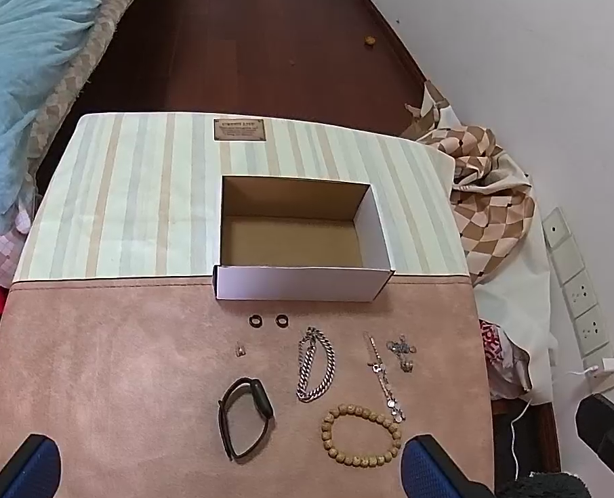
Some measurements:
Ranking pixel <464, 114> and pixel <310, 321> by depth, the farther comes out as pixel <464, 114>.
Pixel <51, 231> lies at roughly 45cm from the camera.
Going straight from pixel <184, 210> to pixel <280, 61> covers 129cm.
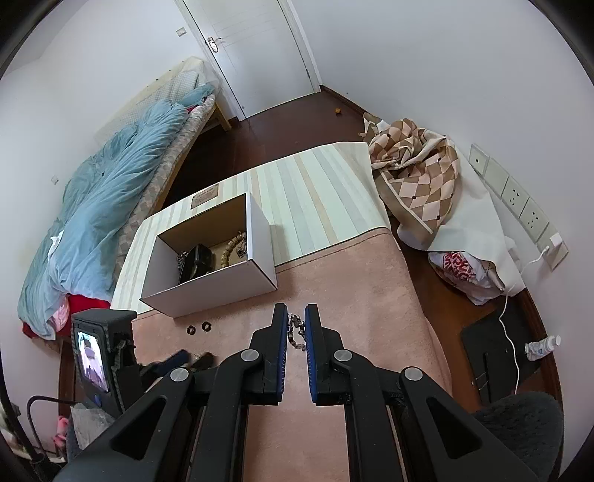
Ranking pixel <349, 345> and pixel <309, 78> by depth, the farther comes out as pixel <309, 78>.
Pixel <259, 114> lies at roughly 206cm from the camera.
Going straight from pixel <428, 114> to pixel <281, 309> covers 94cm.
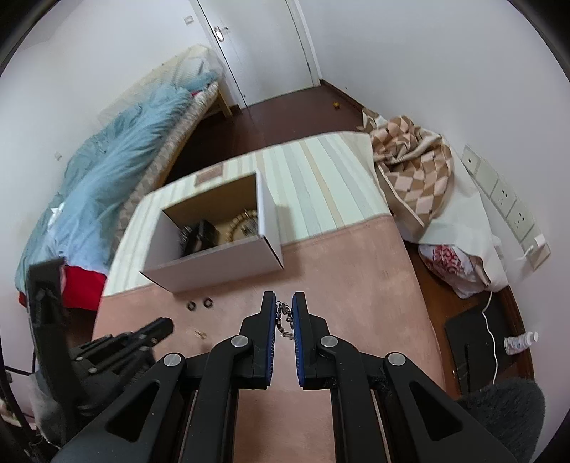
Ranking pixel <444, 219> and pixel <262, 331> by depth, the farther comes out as pixel <444, 219>.
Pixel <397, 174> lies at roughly 63cm from the camera.
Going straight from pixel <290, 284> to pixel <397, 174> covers 59cm.
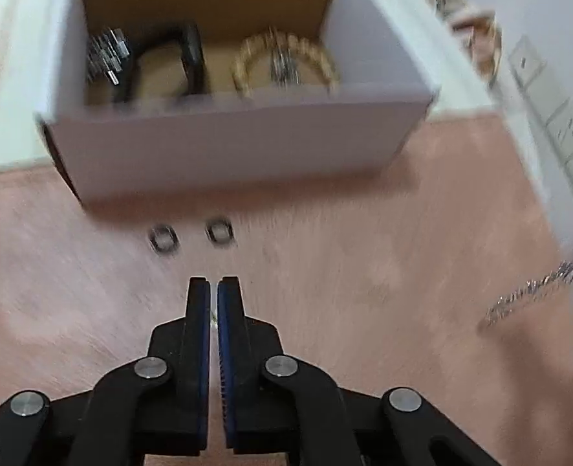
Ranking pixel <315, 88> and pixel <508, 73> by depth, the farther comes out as pixel <508, 73>.
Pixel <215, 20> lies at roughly 23cm from the camera.
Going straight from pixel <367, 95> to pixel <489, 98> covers 21cm.
